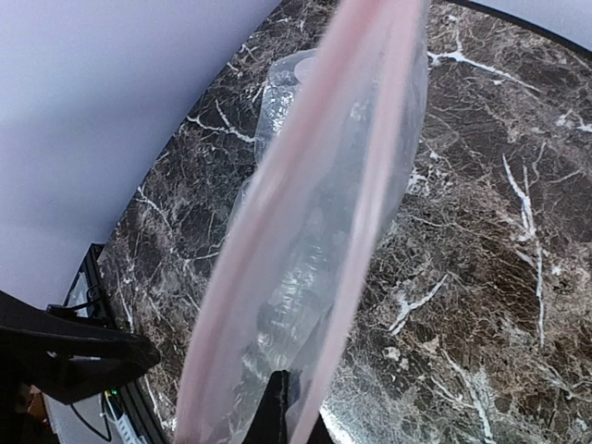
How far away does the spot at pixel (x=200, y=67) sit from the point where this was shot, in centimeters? I'd estimate 52.0cm.
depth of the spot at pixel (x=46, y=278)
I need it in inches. Around 22.3in.
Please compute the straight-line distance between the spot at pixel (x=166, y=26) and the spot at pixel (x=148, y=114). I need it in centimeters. About 16.3cm.
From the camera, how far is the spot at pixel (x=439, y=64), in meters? About 0.295m.
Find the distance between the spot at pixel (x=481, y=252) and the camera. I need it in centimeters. Roughly 23.4cm from the viewpoint.
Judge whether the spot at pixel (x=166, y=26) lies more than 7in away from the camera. Yes
